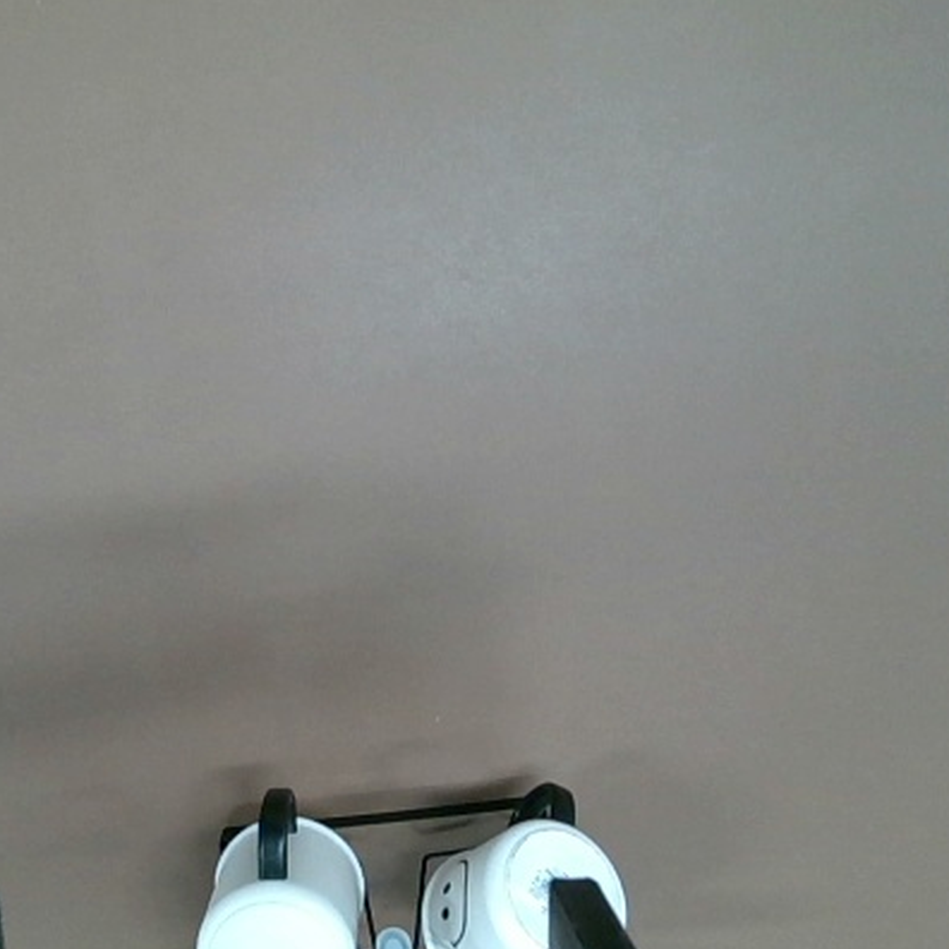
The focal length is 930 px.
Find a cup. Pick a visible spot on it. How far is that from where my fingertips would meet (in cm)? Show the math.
Where the fingertips would meet: pixel (278, 897), depth ≈ 16.4 cm
Cup: pixel (281, 916), depth ≈ 48.4 cm
Ahead = object depth − fingertip depth = 48.4 − 16.4 = 32.0 cm
Right of the fingertips ≈ -1.9 cm
Down from the fingertips ≈ 12.7 cm
Distance = √(ahead² + right² + down²) = √(32.0² + (-1.9)² + 12.7²) = 34.5 cm
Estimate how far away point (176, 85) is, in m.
0.542
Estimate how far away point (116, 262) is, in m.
0.564
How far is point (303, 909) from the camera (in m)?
0.486
